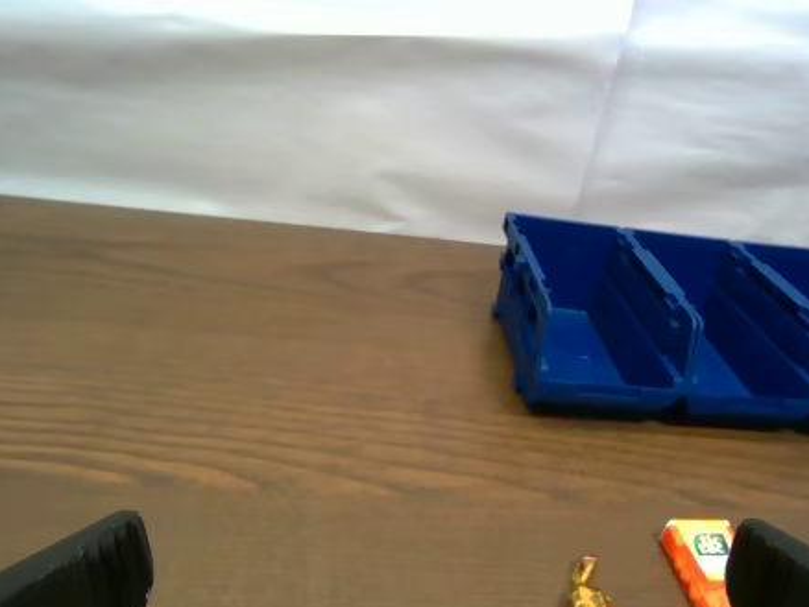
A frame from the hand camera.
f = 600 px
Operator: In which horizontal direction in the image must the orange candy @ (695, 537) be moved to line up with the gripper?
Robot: Left.
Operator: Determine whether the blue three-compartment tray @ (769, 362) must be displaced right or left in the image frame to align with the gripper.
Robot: Left.
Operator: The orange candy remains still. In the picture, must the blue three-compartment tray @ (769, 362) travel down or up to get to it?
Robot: Down.
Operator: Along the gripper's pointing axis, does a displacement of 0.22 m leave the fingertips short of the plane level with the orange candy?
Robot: No.
